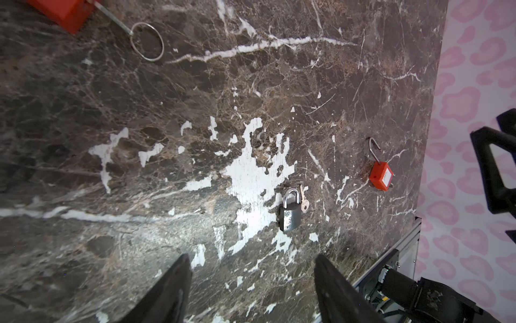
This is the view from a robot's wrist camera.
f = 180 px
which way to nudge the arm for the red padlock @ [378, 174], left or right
Right for the red padlock @ [378, 174].
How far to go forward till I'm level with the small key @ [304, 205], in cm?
About 14.0 cm.
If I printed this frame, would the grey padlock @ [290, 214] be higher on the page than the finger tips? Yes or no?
Yes.
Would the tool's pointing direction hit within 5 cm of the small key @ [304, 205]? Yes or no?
No
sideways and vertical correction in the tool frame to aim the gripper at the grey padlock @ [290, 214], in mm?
Aligning the claw with the grey padlock @ [290, 214] in the tool frame takes 52 mm to the right and 70 mm down.
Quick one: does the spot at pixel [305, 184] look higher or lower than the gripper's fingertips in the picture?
The spot at pixel [305, 184] is higher in the picture.
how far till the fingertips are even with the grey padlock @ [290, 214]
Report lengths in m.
Estimated 0.113 m.
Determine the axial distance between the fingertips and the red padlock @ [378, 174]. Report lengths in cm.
Approximately 23.4 cm.
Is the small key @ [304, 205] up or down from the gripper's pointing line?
For pointing at the small key @ [304, 205], the required vertical shift in the gripper frame is down.
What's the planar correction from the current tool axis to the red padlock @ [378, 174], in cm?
The sideways and vertical offset from the gripper's axis to the red padlock @ [378, 174] is 24.8 cm to the right and 8.8 cm down.
